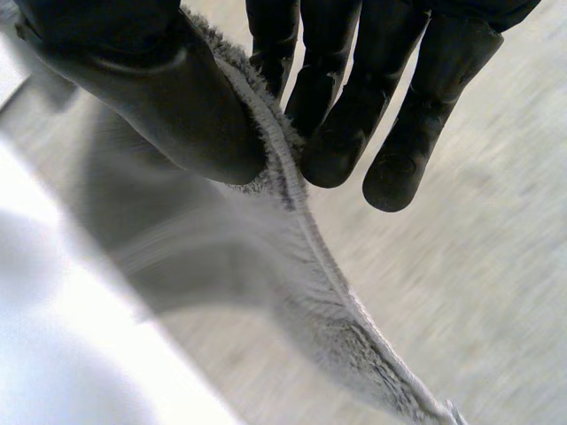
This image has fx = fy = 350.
range offset pixel [97, 282] behind pixel [451, 344] - 0.094 meters
range offset pixel [81, 111] behind pixel [61, 286] - 0.211 meters
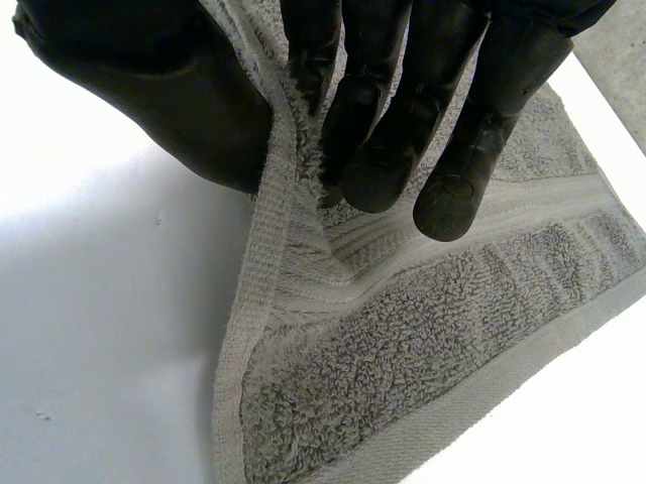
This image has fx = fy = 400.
range offset pixel [581, 36] behind pixel [644, 325] - 0.251 meters
